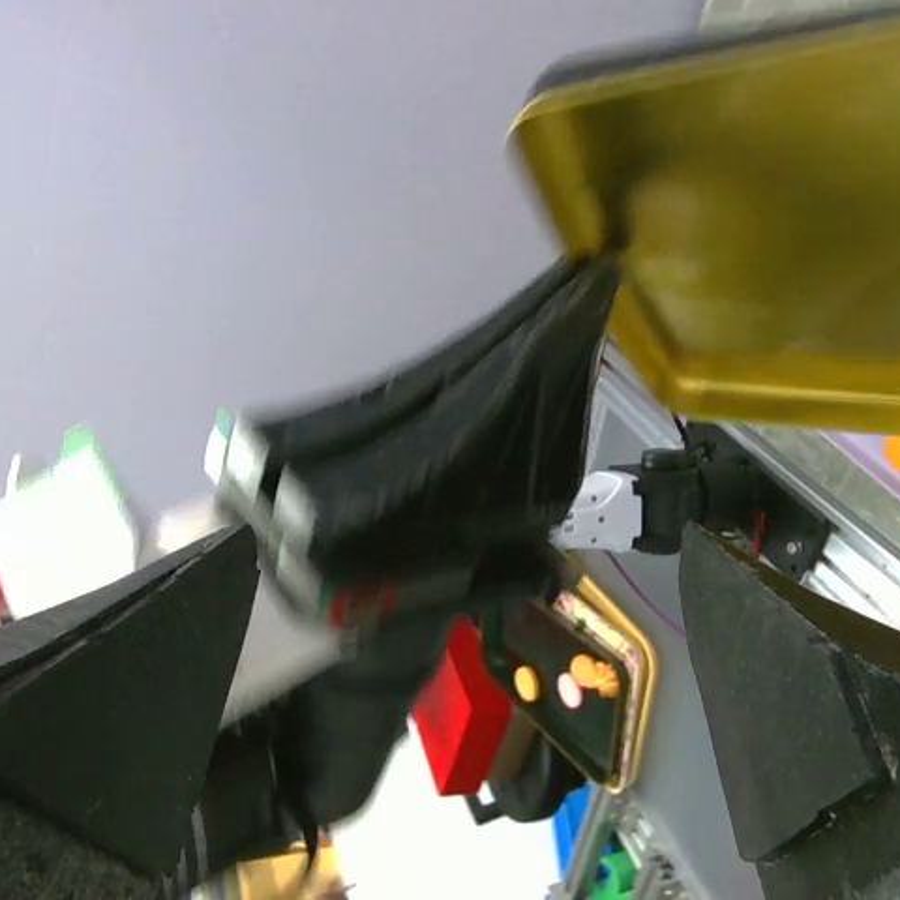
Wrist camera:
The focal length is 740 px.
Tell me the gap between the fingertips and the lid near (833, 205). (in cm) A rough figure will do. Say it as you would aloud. thirteen centimetres
